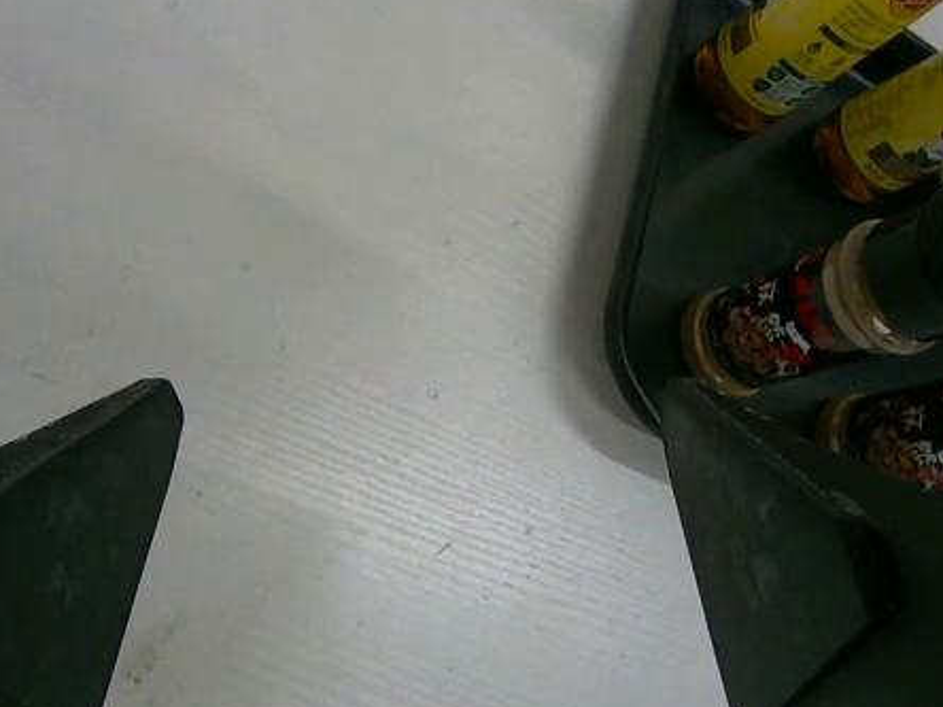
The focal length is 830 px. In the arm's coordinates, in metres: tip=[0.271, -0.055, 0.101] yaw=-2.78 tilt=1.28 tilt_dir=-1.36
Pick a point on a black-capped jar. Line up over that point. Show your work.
Black-capped jar: pixel (933, 272)
Going straight down, the gripper lands at: (278, 474)
Gap right in the picture: about 0.141 m
Gap up in the picture: about 0.044 m
Picture right, in the arm's axes = (cos(yaw), sin(yaw)) = (cos(-2.78), sin(-2.78)) = (-0.935, -0.354)
Picture up, in the arm's axes = (-sin(yaw), cos(yaw)) = (0.354, -0.935)
Move = gap right * picture right + gap up * picture up = 0.141 * (-0.935, -0.354) + 0.044 * (0.354, -0.935) = (-0.116, -0.091) m
Goal = tip + move = (0.271, -0.055) + (-0.116, -0.091) = (0.155, -0.146) m
Length of the move = sqrt((-0.116)^2 + (-0.091)^2) = 0.147 m
Lined up to begin with (within 0.02 m)? 0.147 >= 0.02, so no
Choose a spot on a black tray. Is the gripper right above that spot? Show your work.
Black tray: pixel (725, 204)
Going straight down, the gripper lands at: (278, 474)
Gap right in the picture: about 0.172 m
Gap up in the picture: about 0.117 m
Picture right, in the arm's axes = (cos(yaw), sin(yaw)) = (cos(-2.78), sin(-2.78)) = (-0.935, -0.354)
Picture up, in the arm's axes = (-sin(yaw), cos(yaw)) = (0.354, -0.935)
Move = gap right * picture right + gap up * picture up = 0.172 * (-0.935, -0.354) + 0.117 * (0.354, -0.935) = (-0.119, -0.170) m
Goal = tip + move = (0.271, -0.055) + (-0.119, -0.170) = (0.152, -0.225) m
Length of the move = sqrt((-0.119)^2 + (-0.170)^2) = 0.208 m
Lined up (within 0.02 m)? 0.208 >= 0.02, so no
